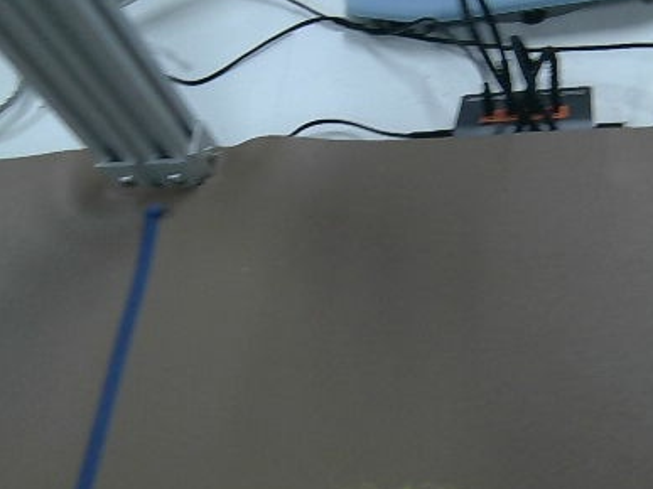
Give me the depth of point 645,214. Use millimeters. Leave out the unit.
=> 389
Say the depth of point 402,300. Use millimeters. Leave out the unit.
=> 402
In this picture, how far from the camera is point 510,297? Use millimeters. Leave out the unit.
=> 386
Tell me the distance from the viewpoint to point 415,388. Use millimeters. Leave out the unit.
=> 374
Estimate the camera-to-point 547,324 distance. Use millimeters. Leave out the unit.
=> 373
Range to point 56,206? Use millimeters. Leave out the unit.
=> 506
